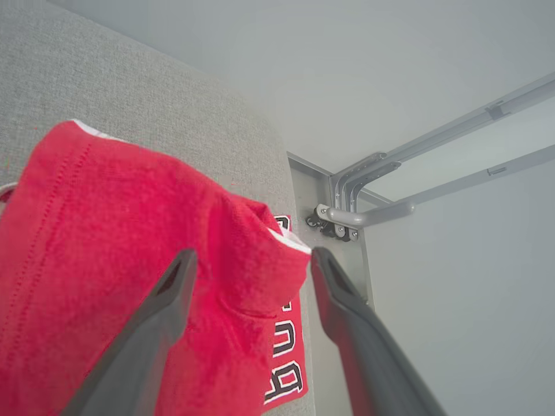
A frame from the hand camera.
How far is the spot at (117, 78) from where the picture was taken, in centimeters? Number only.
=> 20.5
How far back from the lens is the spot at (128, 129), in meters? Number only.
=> 0.201
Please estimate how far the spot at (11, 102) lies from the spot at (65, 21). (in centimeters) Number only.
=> 8.8
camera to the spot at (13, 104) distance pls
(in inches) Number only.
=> 6.0
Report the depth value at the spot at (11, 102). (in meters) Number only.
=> 0.152
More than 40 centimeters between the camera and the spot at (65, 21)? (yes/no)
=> No
